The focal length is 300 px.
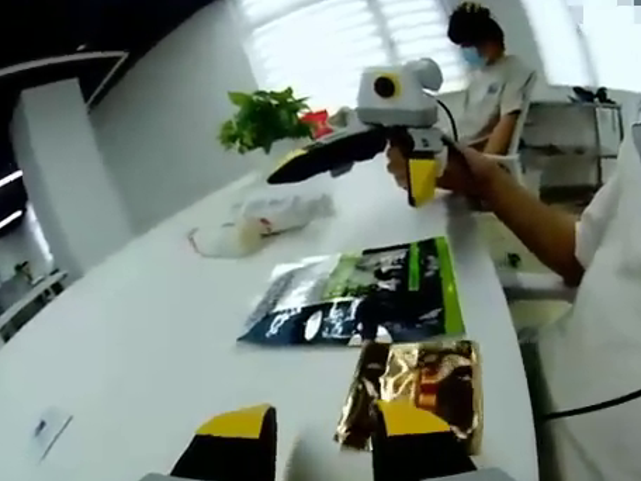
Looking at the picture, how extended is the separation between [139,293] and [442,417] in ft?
1.434

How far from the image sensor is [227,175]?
109.49 inches

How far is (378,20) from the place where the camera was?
6.314 ft

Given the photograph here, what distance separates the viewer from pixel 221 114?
8.374ft

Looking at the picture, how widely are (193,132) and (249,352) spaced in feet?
9.903

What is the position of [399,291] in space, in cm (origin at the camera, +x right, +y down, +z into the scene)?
(5.4, 3.4, 19.6)

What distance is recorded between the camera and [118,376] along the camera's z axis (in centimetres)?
20.0

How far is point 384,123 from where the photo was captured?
290 mm

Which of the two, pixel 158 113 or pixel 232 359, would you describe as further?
pixel 158 113

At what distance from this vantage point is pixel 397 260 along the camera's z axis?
0.235m

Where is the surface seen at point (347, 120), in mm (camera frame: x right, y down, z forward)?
(157, -697, 1621)

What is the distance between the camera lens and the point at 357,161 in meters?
0.306

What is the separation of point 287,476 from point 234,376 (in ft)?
0.278

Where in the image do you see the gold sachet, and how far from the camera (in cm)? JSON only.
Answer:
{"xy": [416, 387], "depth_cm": 11.9}

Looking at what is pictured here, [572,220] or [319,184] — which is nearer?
[572,220]

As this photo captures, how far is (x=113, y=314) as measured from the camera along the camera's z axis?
1.140ft

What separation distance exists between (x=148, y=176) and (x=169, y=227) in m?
2.621

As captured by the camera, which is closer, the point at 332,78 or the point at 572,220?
the point at 572,220
